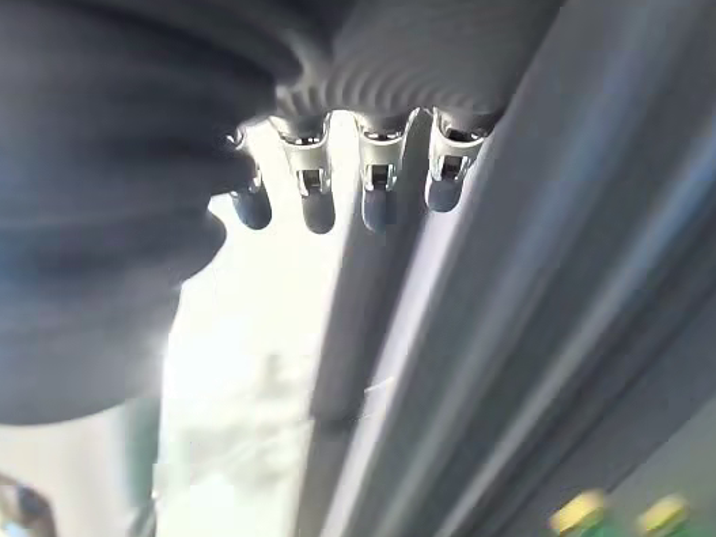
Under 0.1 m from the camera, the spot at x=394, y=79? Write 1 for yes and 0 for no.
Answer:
1
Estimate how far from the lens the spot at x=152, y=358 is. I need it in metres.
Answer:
0.07
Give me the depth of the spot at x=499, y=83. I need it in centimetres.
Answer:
8
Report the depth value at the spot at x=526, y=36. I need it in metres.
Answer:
0.07
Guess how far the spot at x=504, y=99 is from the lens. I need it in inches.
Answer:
3
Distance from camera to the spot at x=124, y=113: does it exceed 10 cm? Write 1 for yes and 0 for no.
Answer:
0
